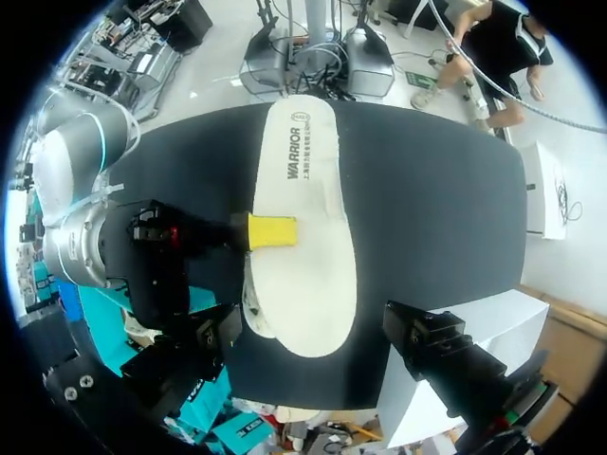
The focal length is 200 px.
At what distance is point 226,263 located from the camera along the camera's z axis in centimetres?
33.9

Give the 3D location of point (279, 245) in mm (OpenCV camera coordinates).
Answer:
(-23, 9, 153)

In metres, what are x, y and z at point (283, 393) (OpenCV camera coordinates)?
(-0.063, 0.373, 0.356)

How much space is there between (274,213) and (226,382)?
45.2cm

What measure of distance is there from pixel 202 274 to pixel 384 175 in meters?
0.379

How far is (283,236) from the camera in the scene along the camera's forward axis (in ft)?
0.483

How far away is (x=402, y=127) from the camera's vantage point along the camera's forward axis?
0.301 m

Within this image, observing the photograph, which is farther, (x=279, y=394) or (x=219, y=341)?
(x=279, y=394)

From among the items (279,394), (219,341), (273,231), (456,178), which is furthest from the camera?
(279,394)

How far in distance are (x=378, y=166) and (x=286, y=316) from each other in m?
0.276

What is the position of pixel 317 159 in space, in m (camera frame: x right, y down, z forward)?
(0.006, -0.062, 0.160)

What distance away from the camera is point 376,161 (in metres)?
0.310

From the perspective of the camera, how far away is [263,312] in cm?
15.0

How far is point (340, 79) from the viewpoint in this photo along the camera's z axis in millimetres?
844

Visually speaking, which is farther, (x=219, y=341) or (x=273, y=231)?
(x=273, y=231)

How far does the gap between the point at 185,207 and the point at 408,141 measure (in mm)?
439

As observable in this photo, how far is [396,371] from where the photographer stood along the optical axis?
272mm

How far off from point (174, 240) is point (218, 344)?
0.090 meters

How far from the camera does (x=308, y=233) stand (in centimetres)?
15.6

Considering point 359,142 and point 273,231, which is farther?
point 359,142

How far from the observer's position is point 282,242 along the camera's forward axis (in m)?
0.147

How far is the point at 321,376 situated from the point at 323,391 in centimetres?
5.5

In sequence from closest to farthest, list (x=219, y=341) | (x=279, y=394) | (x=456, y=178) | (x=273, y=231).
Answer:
(x=219, y=341)
(x=273, y=231)
(x=456, y=178)
(x=279, y=394)
